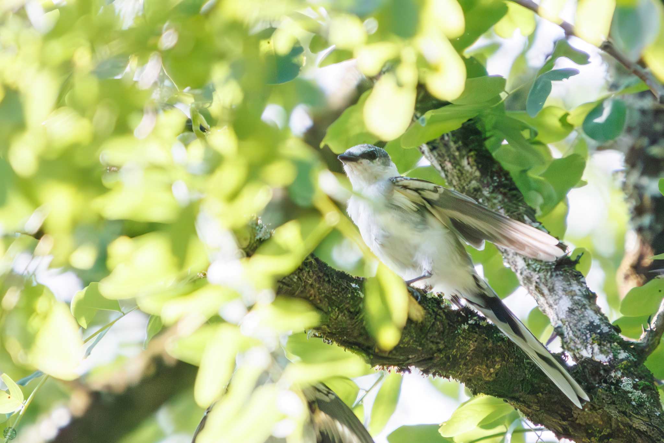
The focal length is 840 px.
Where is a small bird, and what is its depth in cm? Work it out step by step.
Location: (438, 244)
Edges: (342, 154), (587, 397)
Span in pixels = sqrt((587 - 342)^2 + (397 - 154)^2) = 345 px
Real span ≈ 19.6 cm
Depth = focal length * real span / span in pixels = 840 * 19.6 / 345 = 47.7 cm
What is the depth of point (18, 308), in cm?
28.6
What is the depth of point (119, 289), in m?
0.27
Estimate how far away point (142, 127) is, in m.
0.27
